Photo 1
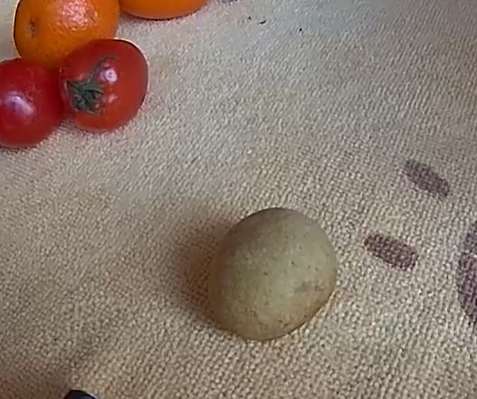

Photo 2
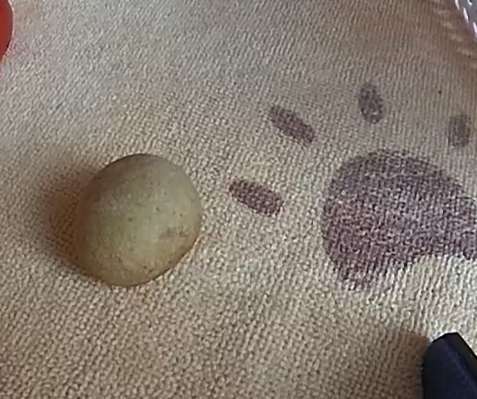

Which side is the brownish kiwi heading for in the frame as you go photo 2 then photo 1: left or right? Right.
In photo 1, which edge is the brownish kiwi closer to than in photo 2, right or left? Right.
